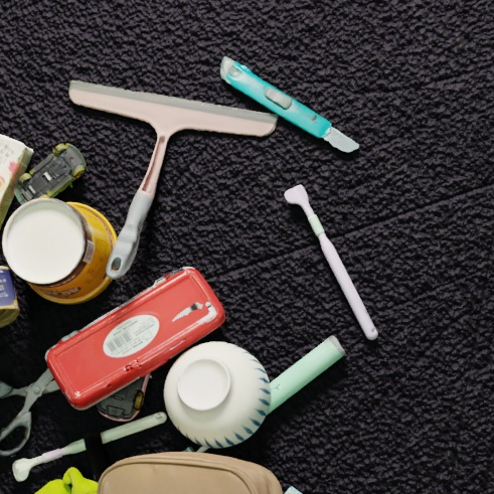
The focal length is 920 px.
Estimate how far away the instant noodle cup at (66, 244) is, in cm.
102.9
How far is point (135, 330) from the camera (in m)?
0.997
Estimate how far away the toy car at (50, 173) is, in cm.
107.5
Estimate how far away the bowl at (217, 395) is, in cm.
99.6
